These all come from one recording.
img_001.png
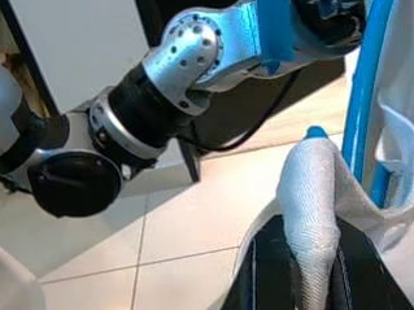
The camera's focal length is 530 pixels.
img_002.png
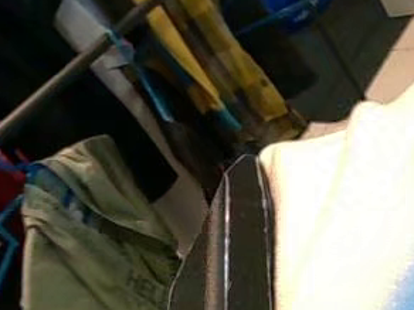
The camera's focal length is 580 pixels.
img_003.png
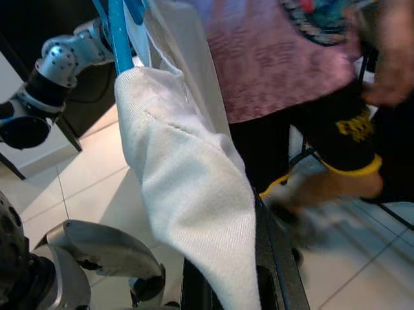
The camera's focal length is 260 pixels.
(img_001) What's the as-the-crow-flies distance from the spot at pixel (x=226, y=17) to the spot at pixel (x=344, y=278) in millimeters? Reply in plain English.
Straight-line distance, the spot at pixel (x=226, y=17) to the spot at pixel (x=344, y=278): 292 mm.
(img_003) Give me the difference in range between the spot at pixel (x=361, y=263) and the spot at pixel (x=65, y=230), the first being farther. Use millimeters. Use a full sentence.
The camera's distance to the spot at pixel (x=361, y=263) is greater than its distance to the spot at pixel (x=65, y=230) by 392 mm.
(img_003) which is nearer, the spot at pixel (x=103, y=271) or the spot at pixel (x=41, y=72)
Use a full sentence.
The spot at pixel (x=103, y=271) and the spot at pixel (x=41, y=72) differ in depth, and the closer of them is the spot at pixel (x=41, y=72).
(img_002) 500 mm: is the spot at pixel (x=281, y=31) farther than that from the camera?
Yes.
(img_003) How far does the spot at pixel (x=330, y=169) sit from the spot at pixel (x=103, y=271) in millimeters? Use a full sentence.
Going straight from the spot at pixel (x=103, y=271) to the spot at pixel (x=330, y=169) covers 540 mm.
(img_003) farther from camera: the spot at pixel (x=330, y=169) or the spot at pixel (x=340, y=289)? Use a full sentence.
Of the spot at pixel (x=330, y=169) and the spot at pixel (x=340, y=289), the one farther from the camera is the spot at pixel (x=340, y=289).
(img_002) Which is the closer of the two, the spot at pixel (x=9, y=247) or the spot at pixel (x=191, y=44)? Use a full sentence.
Checking the spot at pixel (x=9, y=247) against the spot at pixel (x=191, y=44), the one with less depth is the spot at pixel (x=9, y=247).
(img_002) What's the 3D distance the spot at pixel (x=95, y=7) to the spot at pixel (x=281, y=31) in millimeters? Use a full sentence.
The spot at pixel (x=95, y=7) and the spot at pixel (x=281, y=31) sit about 321 mm from each other.
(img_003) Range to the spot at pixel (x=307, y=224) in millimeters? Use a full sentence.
The camera sees the spot at pixel (x=307, y=224) at a depth of 1009 mm.
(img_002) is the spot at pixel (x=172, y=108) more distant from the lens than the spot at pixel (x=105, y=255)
Yes.
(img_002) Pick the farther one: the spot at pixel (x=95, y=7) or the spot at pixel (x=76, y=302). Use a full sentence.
Comparing how far the spot at pixel (x=95, y=7) and the spot at pixel (x=76, y=302) are from the camera, the farther is the spot at pixel (x=95, y=7).
